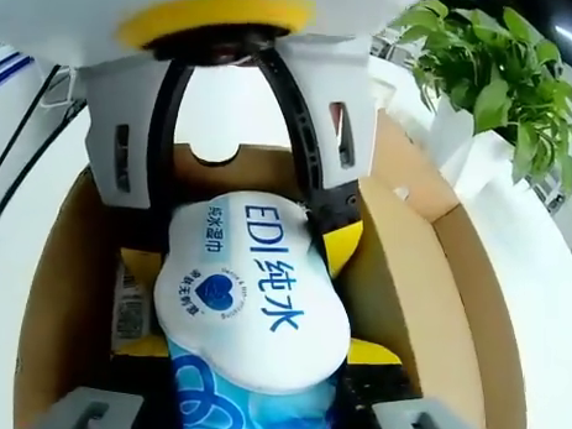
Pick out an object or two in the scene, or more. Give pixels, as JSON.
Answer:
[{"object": "plant", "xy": [494, 71]}]

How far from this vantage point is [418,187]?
0.20m

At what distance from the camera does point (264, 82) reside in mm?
514

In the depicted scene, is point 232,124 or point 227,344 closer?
point 227,344

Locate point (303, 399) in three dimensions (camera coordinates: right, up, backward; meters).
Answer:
(0.008, -0.064, -0.074)

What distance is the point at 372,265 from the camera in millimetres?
125

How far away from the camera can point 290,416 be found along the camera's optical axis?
0.07m

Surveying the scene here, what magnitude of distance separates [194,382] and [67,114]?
1915 millimetres

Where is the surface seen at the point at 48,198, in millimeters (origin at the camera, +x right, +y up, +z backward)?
(-260, 18, -199)

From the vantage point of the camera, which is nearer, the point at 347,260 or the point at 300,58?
the point at 300,58

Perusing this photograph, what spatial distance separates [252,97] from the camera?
0.44 meters

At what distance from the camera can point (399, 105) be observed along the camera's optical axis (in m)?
0.62

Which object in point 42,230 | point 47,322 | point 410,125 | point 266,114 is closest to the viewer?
point 47,322

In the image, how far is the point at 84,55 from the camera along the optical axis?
36 millimetres

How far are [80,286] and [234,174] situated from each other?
0.11m

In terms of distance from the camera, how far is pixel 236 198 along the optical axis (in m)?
0.14

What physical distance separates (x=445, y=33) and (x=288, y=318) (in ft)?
1.33

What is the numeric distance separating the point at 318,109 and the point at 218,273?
0.07 meters
